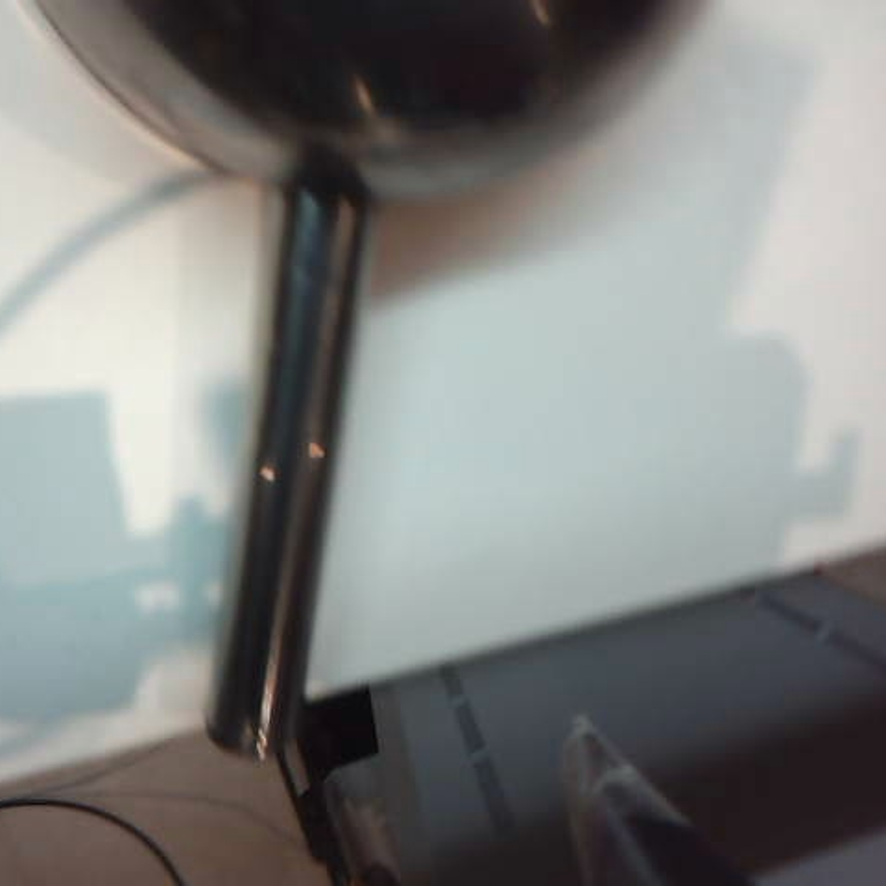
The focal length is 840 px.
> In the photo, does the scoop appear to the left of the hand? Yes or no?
No
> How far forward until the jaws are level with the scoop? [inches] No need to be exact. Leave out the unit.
2
